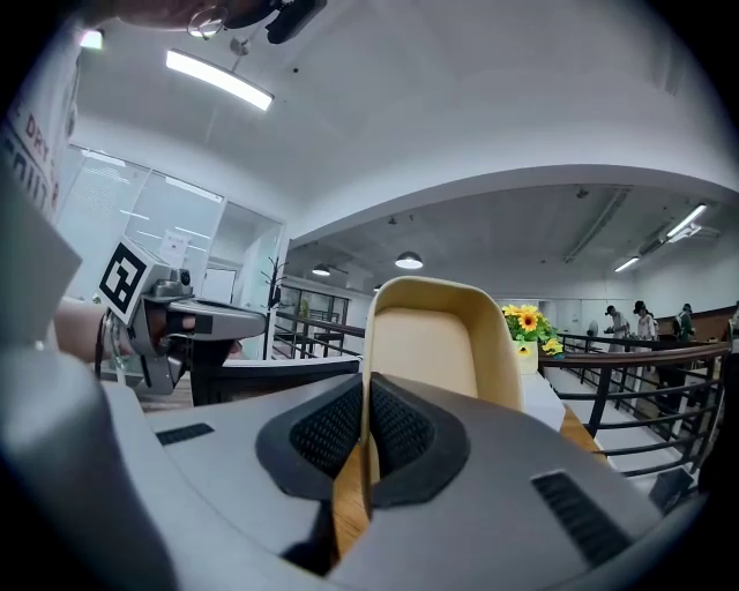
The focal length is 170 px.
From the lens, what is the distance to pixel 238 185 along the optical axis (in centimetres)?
185.7

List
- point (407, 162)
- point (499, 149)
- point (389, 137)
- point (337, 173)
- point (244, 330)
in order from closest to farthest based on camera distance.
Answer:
point (244, 330), point (499, 149), point (407, 162), point (389, 137), point (337, 173)

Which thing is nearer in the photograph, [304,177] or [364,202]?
[364,202]

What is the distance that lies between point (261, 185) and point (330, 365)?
2906mm

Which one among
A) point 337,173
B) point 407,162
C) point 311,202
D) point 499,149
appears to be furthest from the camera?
point 311,202

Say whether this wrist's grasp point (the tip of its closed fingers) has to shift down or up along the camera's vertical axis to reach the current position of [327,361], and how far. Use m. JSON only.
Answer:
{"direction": "down", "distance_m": 0.097}

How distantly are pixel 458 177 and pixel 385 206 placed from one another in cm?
70.9

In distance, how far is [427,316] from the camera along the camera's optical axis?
0.509ft

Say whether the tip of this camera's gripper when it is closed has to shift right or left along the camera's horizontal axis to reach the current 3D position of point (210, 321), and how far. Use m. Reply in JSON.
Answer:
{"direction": "left", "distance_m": 0.147}

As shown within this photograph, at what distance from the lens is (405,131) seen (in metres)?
1.50

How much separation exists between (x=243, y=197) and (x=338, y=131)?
1.58 metres

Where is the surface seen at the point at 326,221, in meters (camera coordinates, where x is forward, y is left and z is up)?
(2.092, 0.572, 0.892)

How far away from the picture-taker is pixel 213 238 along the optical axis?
1740 mm

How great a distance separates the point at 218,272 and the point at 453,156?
15.255 feet

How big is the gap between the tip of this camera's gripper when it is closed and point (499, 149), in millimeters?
1652

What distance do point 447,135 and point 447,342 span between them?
1.88 metres

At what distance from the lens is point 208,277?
3048mm

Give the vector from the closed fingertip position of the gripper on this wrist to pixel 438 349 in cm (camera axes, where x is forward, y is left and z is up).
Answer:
(4.1, -6.7, 0.1)

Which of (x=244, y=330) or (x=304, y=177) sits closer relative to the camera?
(x=244, y=330)

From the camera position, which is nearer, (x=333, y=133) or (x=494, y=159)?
(x=494, y=159)

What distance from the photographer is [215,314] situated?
13.4 centimetres

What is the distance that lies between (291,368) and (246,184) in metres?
2.85

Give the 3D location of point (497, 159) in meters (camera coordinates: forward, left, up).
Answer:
(0.903, -0.895, 0.935)

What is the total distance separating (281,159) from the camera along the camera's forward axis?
2.18m

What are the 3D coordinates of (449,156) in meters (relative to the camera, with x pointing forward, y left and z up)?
(1.149, -0.643, 1.106)

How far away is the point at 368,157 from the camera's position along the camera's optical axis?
1782 millimetres

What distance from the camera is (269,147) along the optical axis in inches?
75.07
